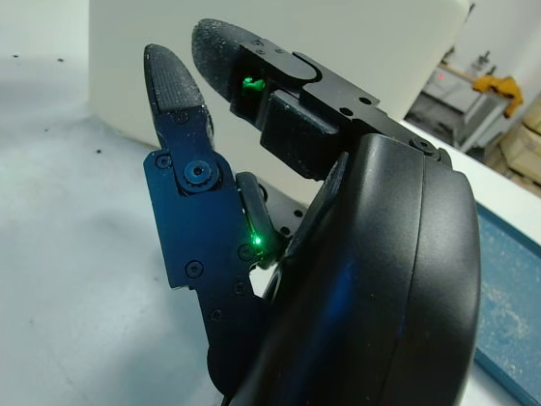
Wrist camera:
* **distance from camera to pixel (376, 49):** 15.8 cm
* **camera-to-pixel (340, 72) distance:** 16.7 cm
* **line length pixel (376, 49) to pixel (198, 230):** 14.5 cm
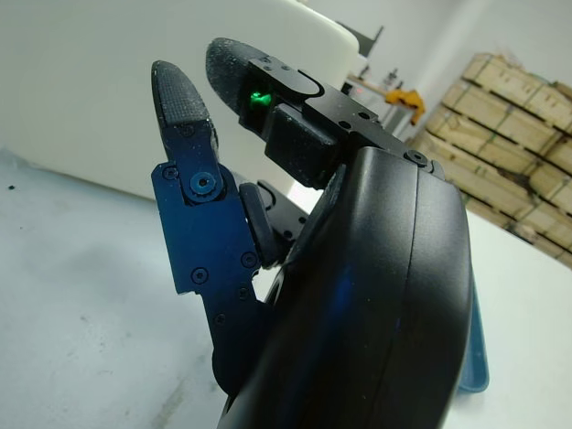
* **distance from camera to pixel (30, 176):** 17.4 cm
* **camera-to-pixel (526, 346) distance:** 29.5 cm
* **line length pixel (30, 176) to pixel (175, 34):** 13.6 cm
